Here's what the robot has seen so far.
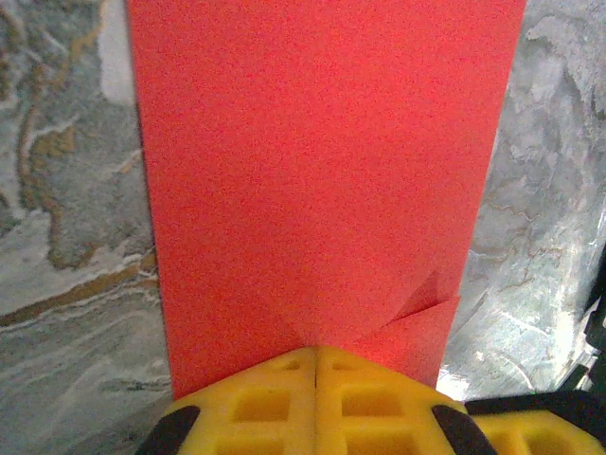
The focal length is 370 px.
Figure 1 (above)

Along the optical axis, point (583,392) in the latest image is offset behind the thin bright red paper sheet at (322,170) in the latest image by 3.2 centimeters.
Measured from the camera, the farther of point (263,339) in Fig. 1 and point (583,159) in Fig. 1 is point (583,159) in Fig. 1.
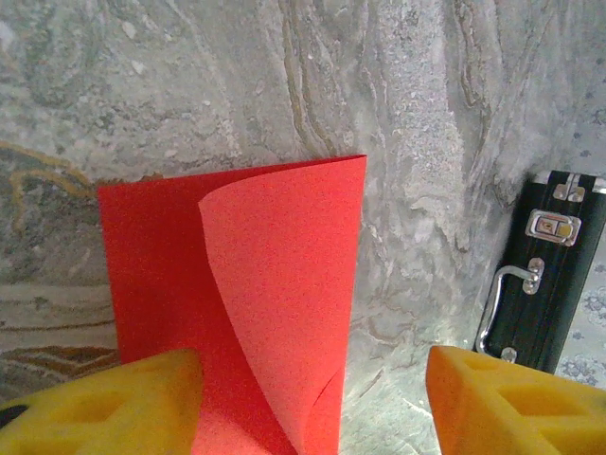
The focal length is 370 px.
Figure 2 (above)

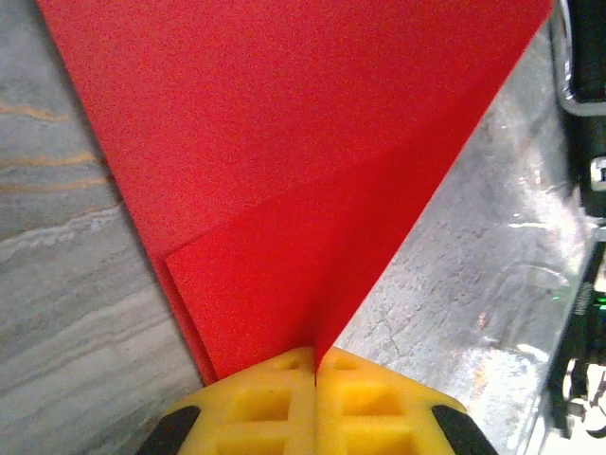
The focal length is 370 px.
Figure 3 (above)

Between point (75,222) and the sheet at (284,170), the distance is 4.6 centimeters.
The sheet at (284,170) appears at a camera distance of 9.0 centimeters.
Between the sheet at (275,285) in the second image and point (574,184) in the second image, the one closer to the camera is the sheet at (275,285) in the second image.
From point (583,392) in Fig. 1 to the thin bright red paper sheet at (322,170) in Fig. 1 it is 10.2 centimeters.
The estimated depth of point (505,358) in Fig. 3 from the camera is 20.5 centimeters.
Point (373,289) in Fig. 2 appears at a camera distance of 18.4 centimeters.
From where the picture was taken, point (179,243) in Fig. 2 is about 9.3 centimeters away.
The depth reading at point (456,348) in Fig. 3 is 16.1 centimeters.
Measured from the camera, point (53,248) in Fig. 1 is 4.9 centimeters away.
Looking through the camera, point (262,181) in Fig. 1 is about 6.6 centimeters away.
